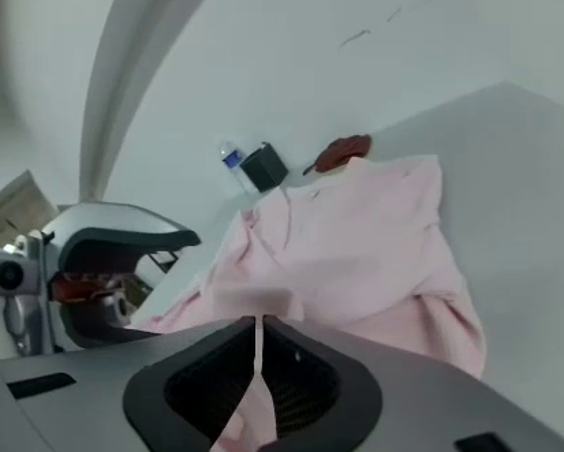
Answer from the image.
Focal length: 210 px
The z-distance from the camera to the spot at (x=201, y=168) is 0.797 m.
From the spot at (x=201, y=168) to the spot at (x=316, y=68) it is 0.577 m.
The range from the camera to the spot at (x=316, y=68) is 0.433 m.
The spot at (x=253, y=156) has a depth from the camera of 0.599 m.
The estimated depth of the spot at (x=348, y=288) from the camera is 0.206 m.
